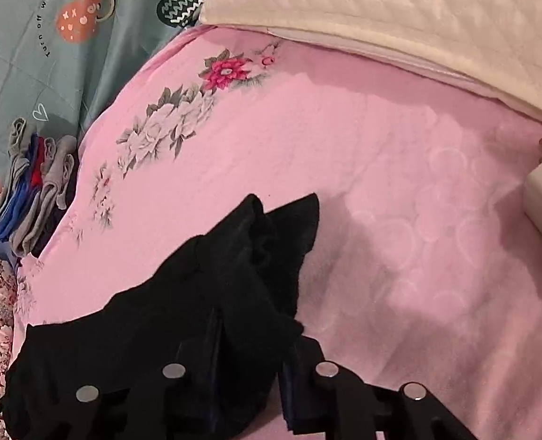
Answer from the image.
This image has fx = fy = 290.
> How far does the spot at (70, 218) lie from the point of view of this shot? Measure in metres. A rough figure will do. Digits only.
0.47
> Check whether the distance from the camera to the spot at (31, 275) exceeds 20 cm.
Yep
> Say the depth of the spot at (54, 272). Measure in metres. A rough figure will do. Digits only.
0.45
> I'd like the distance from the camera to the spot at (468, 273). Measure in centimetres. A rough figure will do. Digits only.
10
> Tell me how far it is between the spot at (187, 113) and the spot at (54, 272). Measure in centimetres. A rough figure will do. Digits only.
41
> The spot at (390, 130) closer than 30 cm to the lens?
Yep
